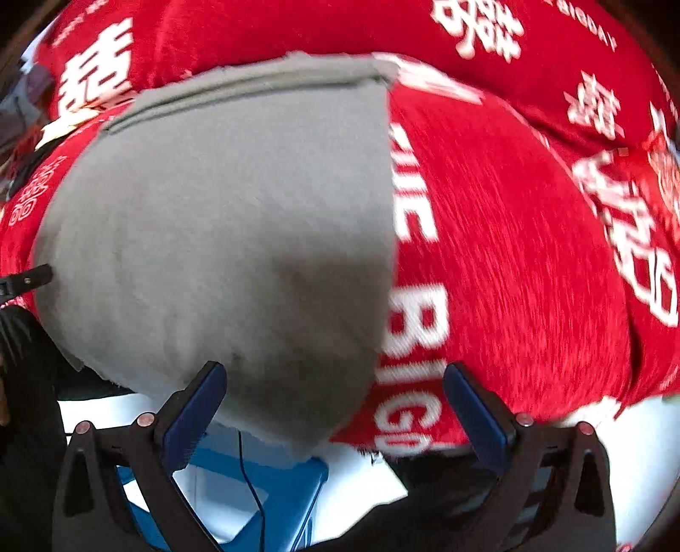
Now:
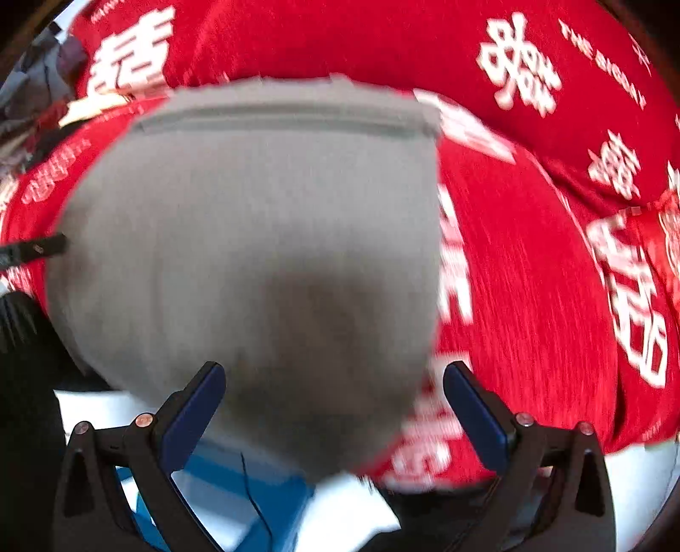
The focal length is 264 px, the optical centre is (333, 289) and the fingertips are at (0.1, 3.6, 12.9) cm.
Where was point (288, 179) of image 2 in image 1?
[245, 149]
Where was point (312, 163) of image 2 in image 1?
[266, 128]
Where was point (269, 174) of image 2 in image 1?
[227, 148]
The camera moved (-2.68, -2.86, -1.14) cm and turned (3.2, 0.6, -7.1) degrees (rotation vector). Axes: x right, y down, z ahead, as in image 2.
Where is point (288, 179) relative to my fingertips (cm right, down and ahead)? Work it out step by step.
In image 1: (245, 149)
Lens distortion: too large to triangulate
Depth by eye ≈ 17.9 cm
Right of the camera ≈ -3.3 cm
Down from the camera ≈ -8.1 cm
Offset = (right, down, depth) − fingertips = (-3.3, -8.1, 17.9) − (0.1, 3.6, 12.9) = (-3.4, -11.7, 5.0) cm
Between the fingers? no
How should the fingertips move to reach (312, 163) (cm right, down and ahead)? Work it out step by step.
In image 1: (266, 128)
Lens distortion: too large to triangulate
Depth by eye ≈ 18.8 cm
Right of the camera ≈ -1.6 cm
Down from the camera ≈ -9.9 cm
Offset = (right, down, depth) − fingertips = (-1.6, -9.9, 18.8) − (0.1, 3.6, 12.9) = (-1.7, -13.5, 5.9) cm
Between the fingers? no
